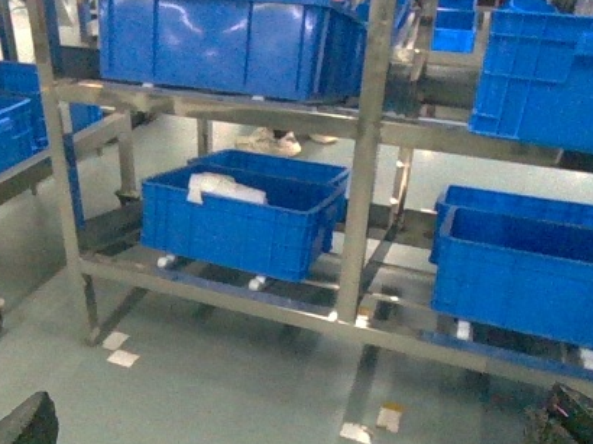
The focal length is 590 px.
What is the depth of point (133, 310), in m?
1.678
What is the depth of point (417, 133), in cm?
95.0
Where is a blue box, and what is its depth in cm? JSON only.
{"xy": [256, 44], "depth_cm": 105.2}
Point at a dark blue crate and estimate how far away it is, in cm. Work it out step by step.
Location: (272, 239)
Opposite edges: (144, 203), (330, 236)
Apparent size = √((330 − 144)² + (236 − 203)²) = 189 px
Real size ≈ 45.2 cm
Distance = focal length × real size ÷ apparent size = 590 × 45.2 ÷ 189 = 141.1 cm
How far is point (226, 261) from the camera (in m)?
1.355
